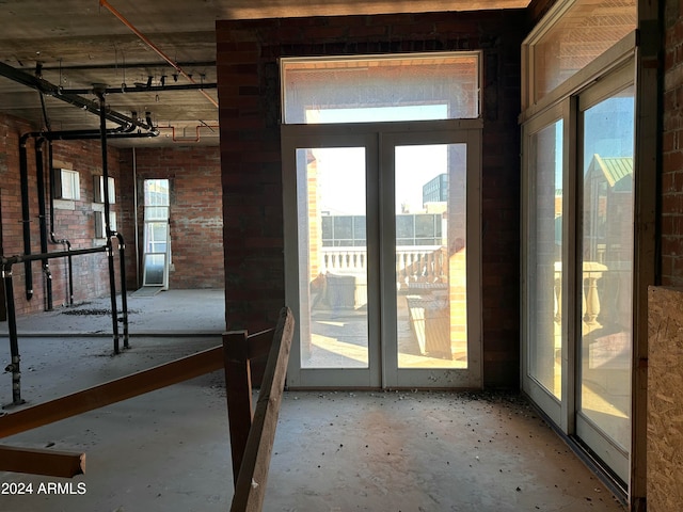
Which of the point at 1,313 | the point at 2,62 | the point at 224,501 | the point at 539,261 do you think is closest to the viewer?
the point at 224,501

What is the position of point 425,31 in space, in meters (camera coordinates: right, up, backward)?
(0.63, 1.70, -3.38)

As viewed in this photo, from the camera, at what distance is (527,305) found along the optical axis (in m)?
3.33

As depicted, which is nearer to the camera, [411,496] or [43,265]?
[411,496]

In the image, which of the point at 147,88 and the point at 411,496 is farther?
the point at 147,88

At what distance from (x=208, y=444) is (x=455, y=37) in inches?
131

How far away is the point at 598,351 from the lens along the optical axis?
94.4 inches

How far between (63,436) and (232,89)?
8.93 ft

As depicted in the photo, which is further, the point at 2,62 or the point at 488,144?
the point at 2,62

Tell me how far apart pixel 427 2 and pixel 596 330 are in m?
2.79

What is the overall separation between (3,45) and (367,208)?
154 inches

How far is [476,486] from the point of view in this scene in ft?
7.39

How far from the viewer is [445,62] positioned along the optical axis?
3449 mm

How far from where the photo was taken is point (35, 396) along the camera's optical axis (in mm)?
3543

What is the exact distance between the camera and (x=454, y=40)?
337 cm

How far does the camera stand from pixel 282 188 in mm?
3527

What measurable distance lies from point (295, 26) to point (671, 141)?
2685 millimetres

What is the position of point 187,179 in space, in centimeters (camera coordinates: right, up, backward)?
(-355, 175, -1029)

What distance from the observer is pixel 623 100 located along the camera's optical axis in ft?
6.91

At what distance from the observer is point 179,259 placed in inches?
409

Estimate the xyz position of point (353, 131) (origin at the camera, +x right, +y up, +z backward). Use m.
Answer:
(0.10, 0.96, -3.47)

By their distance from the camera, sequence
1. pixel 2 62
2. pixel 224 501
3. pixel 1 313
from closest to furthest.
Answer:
1. pixel 224 501
2. pixel 2 62
3. pixel 1 313

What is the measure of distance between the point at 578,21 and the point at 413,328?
2.30m
